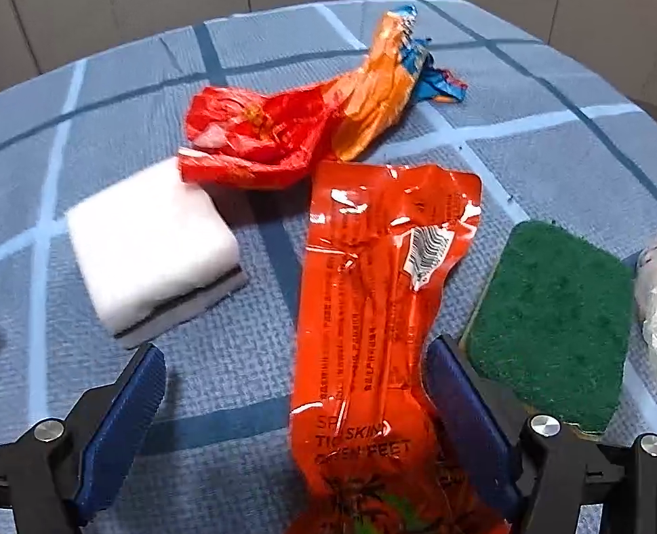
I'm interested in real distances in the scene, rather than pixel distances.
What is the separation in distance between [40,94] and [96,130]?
0.108m

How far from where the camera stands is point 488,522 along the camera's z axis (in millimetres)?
89

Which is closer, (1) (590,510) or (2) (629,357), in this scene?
(1) (590,510)

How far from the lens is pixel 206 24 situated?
0.295 m

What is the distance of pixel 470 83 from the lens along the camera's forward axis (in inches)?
9.63

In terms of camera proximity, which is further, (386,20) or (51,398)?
(386,20)

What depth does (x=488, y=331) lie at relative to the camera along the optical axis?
11.3 centimetres

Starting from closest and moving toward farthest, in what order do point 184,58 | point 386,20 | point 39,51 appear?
point 386,20 → point 184,58 → point 39,51

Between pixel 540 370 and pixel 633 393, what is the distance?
0.213 ft

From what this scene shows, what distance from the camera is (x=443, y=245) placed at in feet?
0.460

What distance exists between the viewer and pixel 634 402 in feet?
0.402

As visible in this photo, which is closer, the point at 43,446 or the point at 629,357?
the point at 43,446

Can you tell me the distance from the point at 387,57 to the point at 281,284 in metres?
0.121

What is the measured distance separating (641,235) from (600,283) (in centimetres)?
8.4

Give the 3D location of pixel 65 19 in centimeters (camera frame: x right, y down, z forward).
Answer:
(-81.3, -76.9, 95.0)

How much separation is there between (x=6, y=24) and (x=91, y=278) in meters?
1.522

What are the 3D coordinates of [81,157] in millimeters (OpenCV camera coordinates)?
(-136, -60, 197)

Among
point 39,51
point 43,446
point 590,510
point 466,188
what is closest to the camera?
point 43,446

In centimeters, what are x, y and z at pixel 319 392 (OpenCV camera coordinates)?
(-0.2, 3.6, 11.7)

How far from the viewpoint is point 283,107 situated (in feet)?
0.542

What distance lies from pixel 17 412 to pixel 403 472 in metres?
0.135

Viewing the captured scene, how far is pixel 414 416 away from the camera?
109 mm

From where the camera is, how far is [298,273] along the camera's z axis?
0.160 meters
